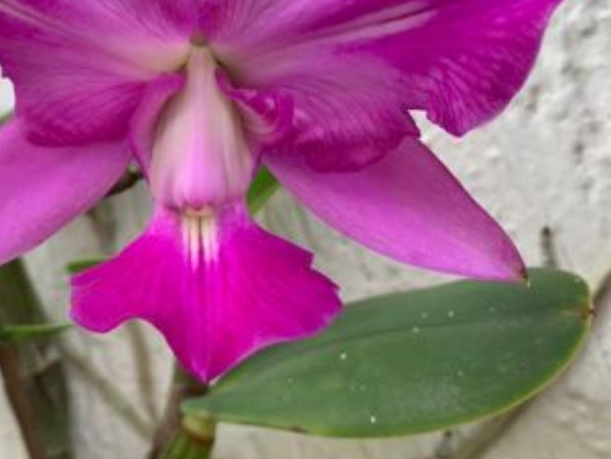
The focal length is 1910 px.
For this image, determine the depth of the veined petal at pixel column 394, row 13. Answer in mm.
About 346 mm from the camera.
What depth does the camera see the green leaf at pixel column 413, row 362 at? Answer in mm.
It's 410 mm away.
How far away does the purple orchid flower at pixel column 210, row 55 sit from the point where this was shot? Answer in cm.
Looks like 36.4 cm.
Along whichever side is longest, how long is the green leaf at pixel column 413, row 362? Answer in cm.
It's 8.7 cm long.
